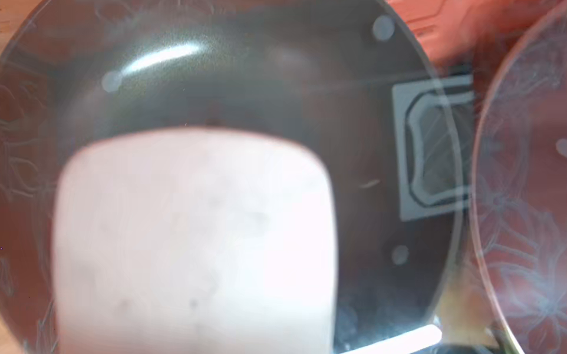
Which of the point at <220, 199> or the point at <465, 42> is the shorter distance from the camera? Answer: The point at <220, 199>.
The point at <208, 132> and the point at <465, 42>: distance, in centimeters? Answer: Roughly 31.5 centimetres.
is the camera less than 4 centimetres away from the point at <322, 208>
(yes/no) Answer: No.
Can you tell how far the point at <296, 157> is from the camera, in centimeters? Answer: Roughly 6.5 centimetres.
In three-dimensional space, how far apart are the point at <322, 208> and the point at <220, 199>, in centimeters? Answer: Roughly 1.6 centimetres.
